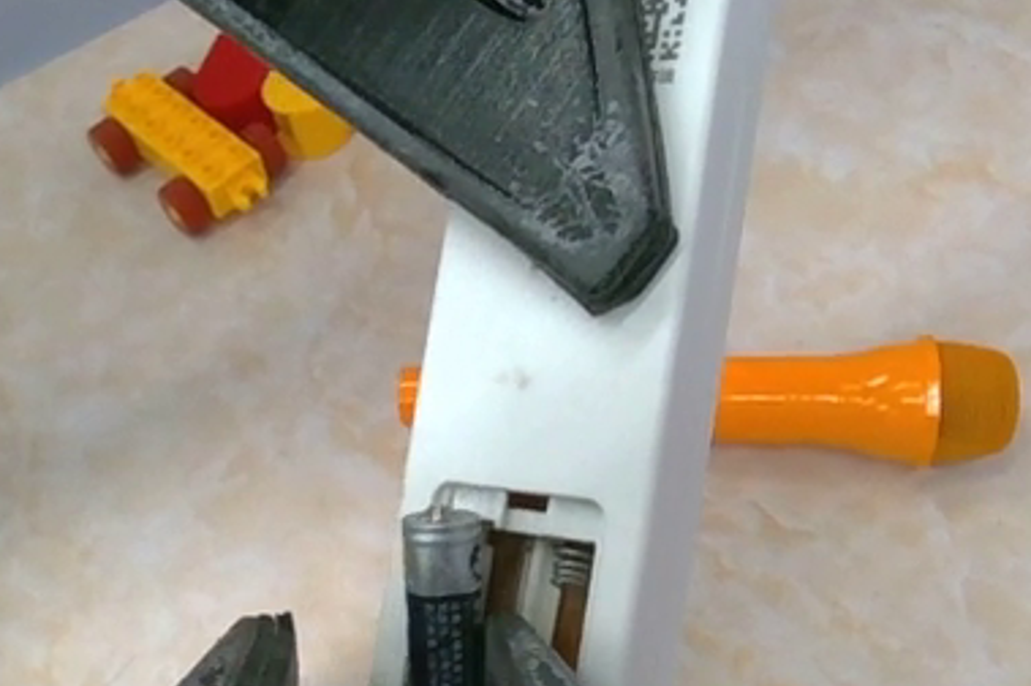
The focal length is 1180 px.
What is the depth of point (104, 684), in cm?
46.1
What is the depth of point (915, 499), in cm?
45.1
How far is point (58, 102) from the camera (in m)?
0.64
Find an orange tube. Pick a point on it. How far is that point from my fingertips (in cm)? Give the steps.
Where the fingertips would meet: pixel (385, 641), depth ≈ 14.9 cm
Orange tube: pixel (909, 404), depth ≈ 42.5 cm
Forward = object depth - fingertip depth = 42.5 - 14.9 = 27.6 cm
Right of the fingertips ≈ 18.3 cm
Down from the fingertips ≈ -4.7 cm
Distance = √(forward² + right² + down²) = √(27.6² + 18.3² + (-4.7)²) = 33.4 cm
